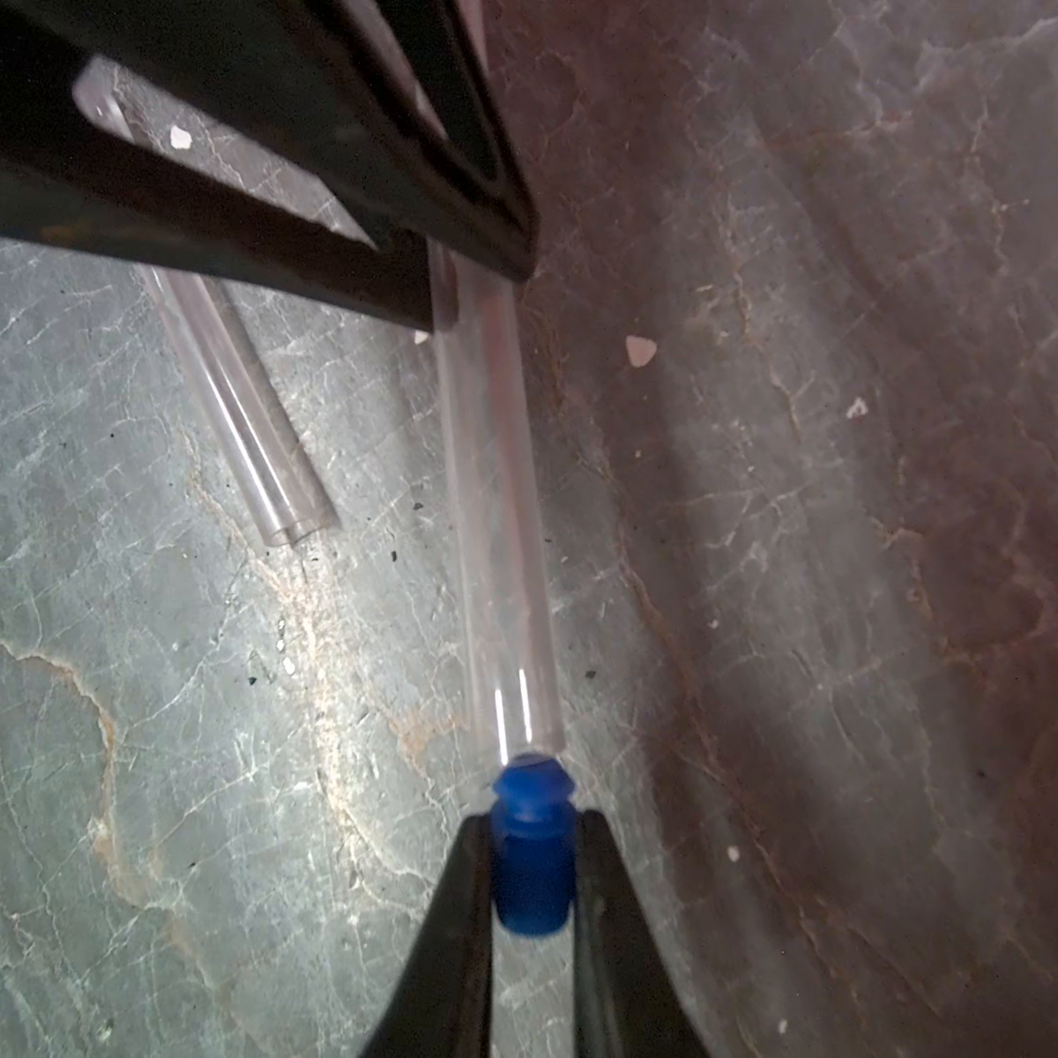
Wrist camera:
The blue stopper is approximately 0.012m in width.
